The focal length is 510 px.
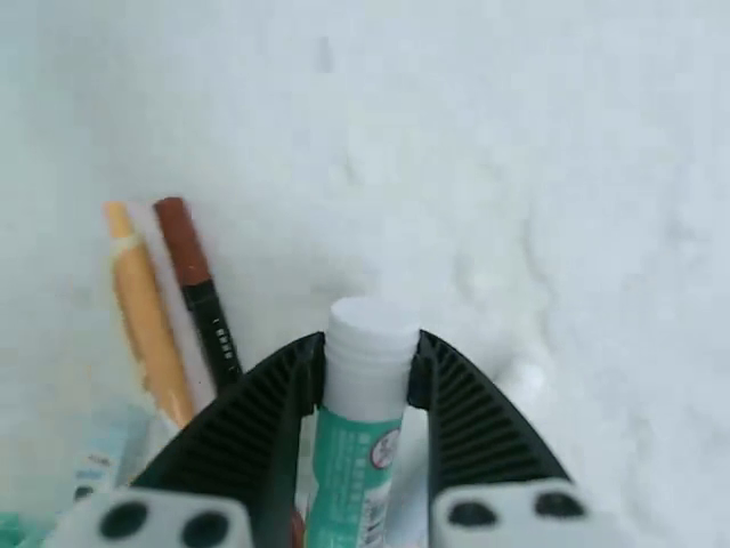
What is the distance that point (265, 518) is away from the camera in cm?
8.0

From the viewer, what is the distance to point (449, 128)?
14.3 cm

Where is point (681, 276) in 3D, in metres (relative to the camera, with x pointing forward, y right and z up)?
(0.146, 0.086, -0.001)

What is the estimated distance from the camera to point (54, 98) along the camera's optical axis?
6.05 inches

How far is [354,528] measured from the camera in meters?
0.131

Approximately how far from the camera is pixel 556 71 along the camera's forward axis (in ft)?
0.445

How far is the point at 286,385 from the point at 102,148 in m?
0.099

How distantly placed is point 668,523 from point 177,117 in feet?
0.646

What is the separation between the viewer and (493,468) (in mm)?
88

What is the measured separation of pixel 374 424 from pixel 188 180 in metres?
0.091

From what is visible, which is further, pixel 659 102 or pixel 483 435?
pixel 659 102

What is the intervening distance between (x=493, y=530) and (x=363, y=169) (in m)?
0.104

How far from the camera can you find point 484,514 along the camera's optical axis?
7.4 centimetres

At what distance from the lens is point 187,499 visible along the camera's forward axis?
0.074 m

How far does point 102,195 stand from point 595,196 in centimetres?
14.6

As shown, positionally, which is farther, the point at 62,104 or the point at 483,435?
the point at 62,104

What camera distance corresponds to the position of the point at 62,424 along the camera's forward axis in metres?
0.179

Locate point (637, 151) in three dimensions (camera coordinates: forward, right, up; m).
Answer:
(0.139, 0.070, 0.033)

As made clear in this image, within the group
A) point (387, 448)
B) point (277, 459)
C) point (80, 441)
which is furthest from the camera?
point (80, 441)

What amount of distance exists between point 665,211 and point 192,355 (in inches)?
5.74

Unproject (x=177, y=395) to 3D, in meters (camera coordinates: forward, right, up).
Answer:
(0.162, -0.063, -0.038)

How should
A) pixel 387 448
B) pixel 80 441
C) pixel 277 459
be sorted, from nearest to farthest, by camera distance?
pixel 277 459
pixel 387 448
pixel 80 441
